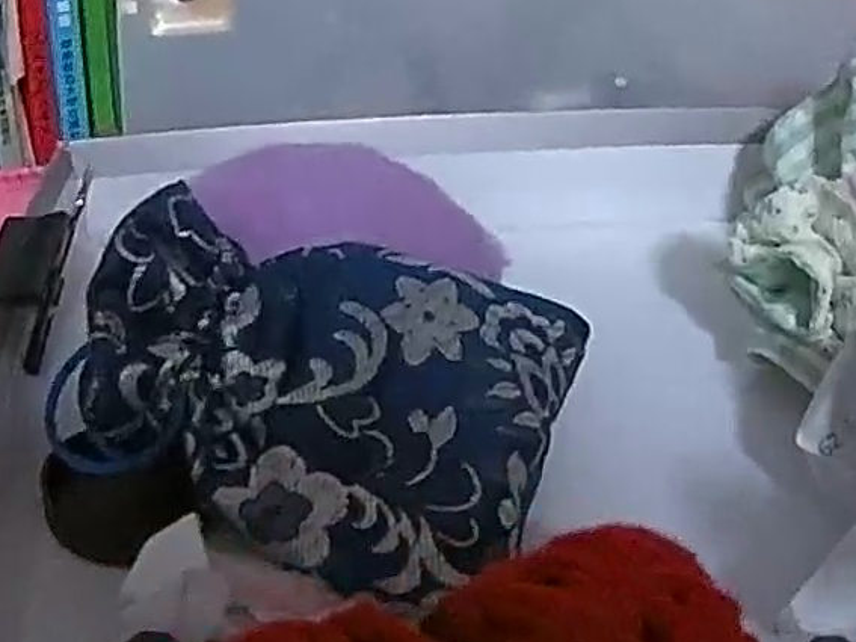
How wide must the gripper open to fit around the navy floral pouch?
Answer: 3 inches
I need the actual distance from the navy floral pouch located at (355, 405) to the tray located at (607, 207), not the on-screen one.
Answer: 5 inches
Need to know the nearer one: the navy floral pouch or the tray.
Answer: The navy floral pouch
